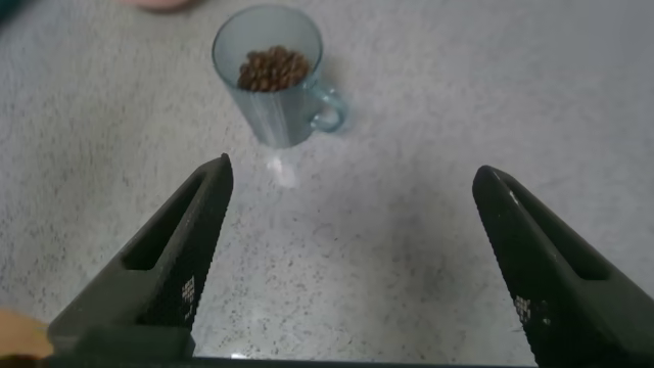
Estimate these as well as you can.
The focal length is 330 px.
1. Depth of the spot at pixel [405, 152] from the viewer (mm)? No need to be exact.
About 343 mm.
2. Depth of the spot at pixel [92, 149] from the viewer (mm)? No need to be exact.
About 345 mm.
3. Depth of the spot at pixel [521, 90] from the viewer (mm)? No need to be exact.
About 366 mm.
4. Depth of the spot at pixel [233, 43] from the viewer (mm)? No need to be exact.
About 282 mm.
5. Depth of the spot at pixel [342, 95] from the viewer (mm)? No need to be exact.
About 364 mm.
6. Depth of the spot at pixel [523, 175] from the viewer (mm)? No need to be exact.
About 334 mm.
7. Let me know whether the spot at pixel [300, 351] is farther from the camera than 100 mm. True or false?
True.
